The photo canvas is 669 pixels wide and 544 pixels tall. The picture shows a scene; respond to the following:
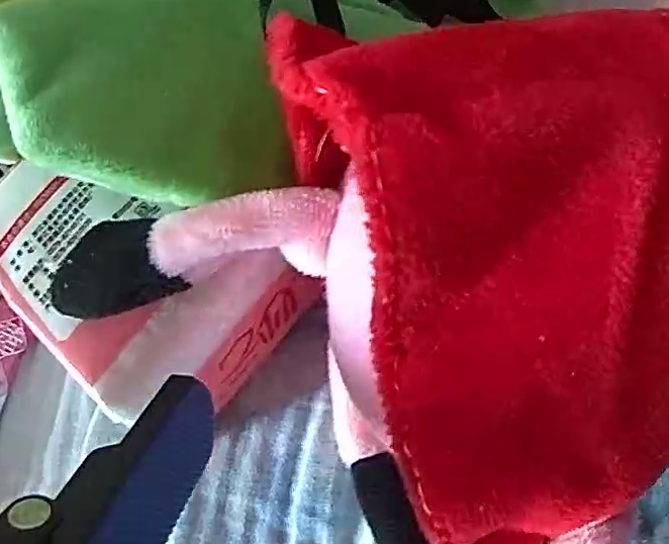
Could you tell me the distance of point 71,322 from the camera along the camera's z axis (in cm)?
13.1

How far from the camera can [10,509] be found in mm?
78

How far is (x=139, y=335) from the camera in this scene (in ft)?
0.437

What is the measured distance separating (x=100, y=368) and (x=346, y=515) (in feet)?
0.230

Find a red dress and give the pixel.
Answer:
[567,239]

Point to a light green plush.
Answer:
(53, 14)

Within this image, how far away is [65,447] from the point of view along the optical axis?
17.3 centimetres

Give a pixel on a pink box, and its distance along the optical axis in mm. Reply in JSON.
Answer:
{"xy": [155, 321], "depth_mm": 135}

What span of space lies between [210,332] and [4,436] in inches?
3.93

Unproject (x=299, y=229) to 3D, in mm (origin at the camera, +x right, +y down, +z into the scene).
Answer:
(-6, -8, 112)

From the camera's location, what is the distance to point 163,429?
100 millimetres

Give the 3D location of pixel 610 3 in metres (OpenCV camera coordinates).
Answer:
(0.108, -0.107, 0.213)

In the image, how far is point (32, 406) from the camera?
0.594 ft

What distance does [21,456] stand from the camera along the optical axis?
174 mm

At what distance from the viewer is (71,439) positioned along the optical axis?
0.173m
